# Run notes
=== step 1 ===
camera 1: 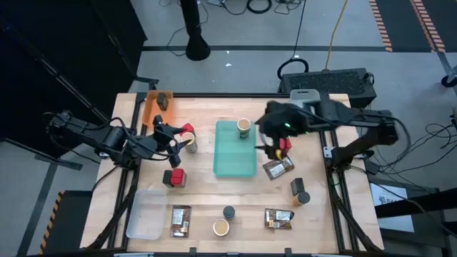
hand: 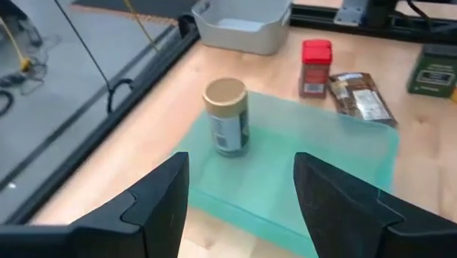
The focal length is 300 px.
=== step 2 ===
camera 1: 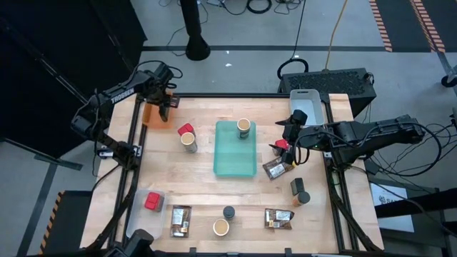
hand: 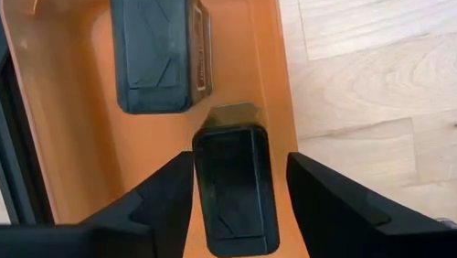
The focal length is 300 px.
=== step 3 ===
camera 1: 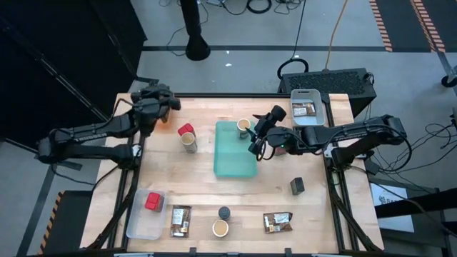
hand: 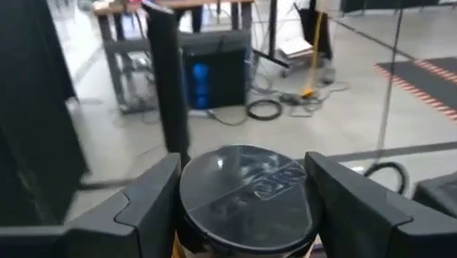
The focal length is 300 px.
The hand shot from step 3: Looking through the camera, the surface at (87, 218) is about 61mm away.
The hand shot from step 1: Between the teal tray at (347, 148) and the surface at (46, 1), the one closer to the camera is the teal tray at (347, 148).
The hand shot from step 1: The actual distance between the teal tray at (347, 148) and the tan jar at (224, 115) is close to 187mm.
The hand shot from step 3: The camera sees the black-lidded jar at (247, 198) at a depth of 88mm.
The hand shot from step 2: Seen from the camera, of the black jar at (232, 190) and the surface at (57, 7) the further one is the surface at (57, 7).
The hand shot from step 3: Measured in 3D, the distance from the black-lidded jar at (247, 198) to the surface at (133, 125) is 2246mm.
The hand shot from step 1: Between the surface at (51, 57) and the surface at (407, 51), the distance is 2491mm.
